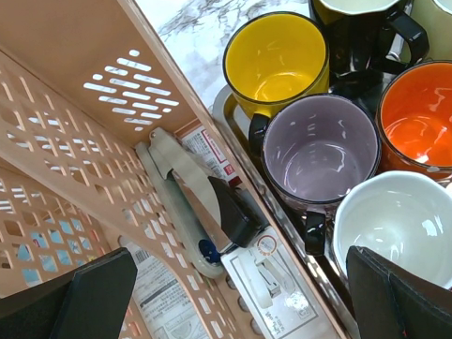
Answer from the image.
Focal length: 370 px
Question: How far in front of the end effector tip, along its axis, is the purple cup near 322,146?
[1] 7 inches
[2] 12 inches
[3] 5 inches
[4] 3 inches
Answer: [1]

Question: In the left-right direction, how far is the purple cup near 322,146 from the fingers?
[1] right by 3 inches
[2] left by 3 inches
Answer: [1]

